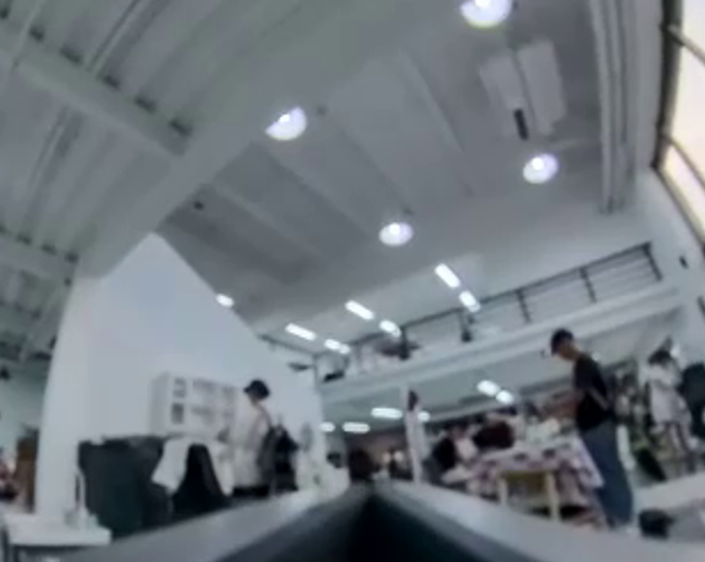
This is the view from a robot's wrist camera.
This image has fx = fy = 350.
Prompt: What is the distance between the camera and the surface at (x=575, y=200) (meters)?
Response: The depth is 6.016 m.

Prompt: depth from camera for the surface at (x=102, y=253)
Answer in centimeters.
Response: It's roughly 226.7 cm from the lens.

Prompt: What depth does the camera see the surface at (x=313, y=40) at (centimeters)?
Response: The surface at (x=313, y=40) sits about 133.7 cm away.

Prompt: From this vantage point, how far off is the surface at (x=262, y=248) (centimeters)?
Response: 779.9 cm, roughly.

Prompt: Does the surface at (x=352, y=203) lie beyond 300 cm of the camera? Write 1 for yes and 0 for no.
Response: 1

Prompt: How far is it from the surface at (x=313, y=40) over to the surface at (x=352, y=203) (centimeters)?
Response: It's about 559.4 cm.

